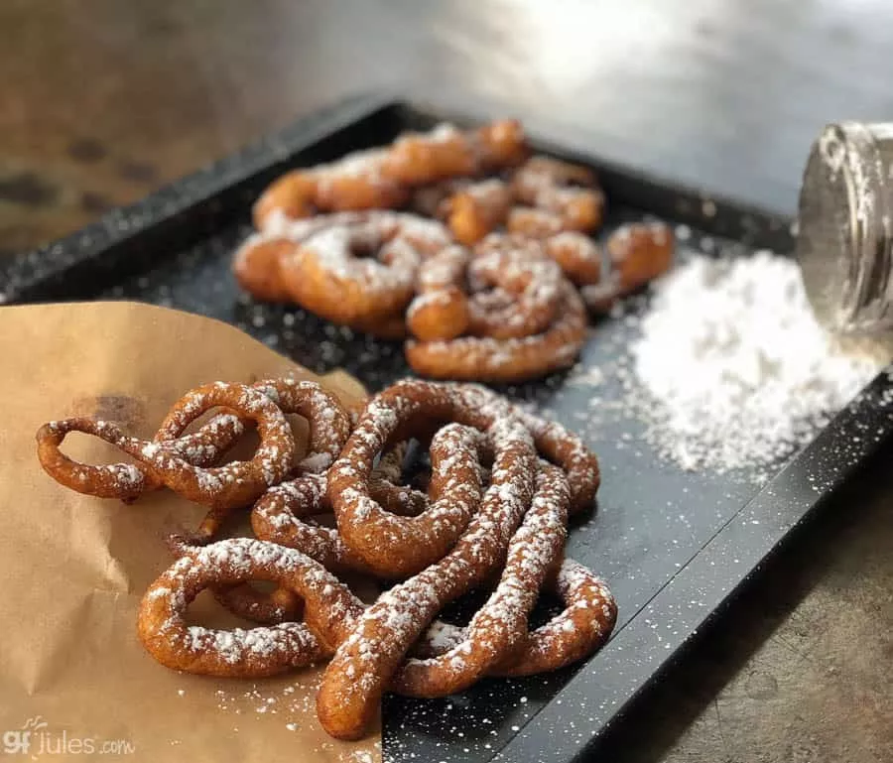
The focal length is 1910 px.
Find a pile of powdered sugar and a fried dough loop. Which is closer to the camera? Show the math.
Pile of powdered sugar: at (739, 363), depth ~ 68.9 cm
Fried dough loop: at (367, 538), depth ~ 56.7 cm
Comparison: 56.7 < 68.9
Answer: fried dough loop
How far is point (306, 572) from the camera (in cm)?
56.6
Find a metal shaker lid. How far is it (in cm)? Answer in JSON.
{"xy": [832, 222], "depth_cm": 69.0}
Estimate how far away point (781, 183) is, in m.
0.875
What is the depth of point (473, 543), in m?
0.574
